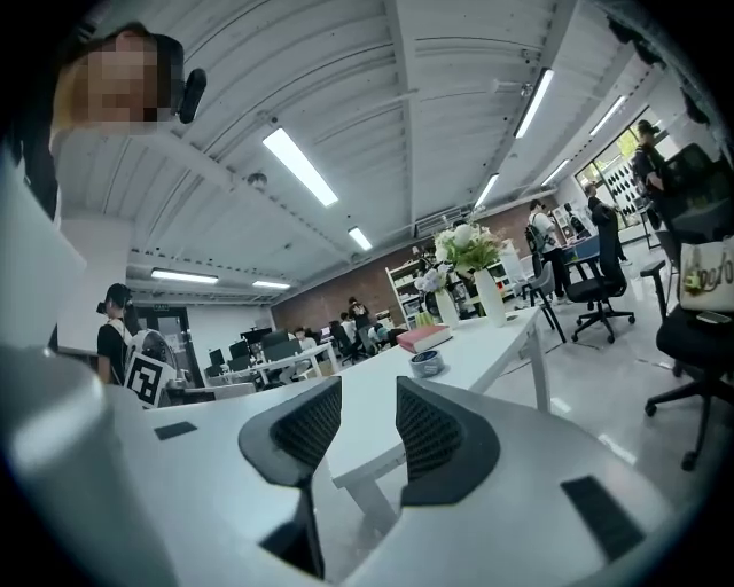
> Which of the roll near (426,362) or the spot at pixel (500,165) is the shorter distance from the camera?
the roll near (426,362)
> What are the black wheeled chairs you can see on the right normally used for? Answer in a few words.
Sitting at a desk
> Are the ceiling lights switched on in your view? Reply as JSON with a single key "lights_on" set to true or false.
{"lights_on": true}
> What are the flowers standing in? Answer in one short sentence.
The flowers are in white vases.
